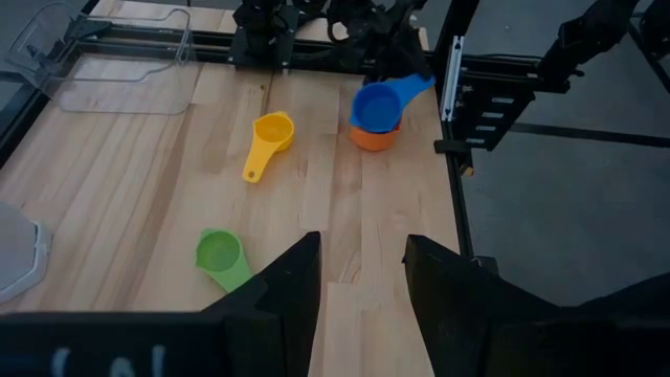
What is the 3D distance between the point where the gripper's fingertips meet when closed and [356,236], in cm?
41.0

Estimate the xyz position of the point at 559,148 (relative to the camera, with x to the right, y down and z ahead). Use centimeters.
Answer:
(123.0, -24.5, 186.0)

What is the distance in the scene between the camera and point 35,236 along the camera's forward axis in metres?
0.453

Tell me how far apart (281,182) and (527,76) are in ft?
1.893

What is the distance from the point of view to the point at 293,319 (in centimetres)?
6.6

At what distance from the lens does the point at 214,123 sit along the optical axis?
61.4cm

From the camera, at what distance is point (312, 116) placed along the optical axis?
0.639 meters

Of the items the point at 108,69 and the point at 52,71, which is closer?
the point at 52,71

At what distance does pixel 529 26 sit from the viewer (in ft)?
8.130

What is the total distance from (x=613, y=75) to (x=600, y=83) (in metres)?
0.158

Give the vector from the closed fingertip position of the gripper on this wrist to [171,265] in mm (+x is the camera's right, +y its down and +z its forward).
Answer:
(-242, 83, 361)

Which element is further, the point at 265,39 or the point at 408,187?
the point at 265,39

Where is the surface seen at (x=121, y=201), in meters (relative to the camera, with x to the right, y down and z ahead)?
(-0.330, 0.014, 0.517)

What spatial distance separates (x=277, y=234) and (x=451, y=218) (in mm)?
276

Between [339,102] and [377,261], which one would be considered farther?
[339,102]

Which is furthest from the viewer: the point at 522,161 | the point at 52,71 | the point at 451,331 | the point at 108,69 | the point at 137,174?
the point at 522,161

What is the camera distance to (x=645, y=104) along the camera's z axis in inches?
83.51

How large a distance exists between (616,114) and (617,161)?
40.3 cm

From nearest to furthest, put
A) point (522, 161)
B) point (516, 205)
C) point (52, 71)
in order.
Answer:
point (52, 71), point (516, 205), point (522, 161)

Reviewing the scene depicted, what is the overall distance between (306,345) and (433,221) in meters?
0.488

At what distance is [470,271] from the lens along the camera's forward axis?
77 mm

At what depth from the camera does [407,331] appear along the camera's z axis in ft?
1.475

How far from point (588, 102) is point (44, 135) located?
2.608m

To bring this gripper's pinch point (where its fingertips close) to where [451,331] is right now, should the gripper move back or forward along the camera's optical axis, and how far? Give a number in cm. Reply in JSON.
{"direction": "back", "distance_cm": 3.5}

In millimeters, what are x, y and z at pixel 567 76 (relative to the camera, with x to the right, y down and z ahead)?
(484, -242, 704)

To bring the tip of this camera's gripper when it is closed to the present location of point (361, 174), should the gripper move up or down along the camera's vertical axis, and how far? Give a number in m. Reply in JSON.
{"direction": "up", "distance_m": 0.050}

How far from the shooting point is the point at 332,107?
0.655m
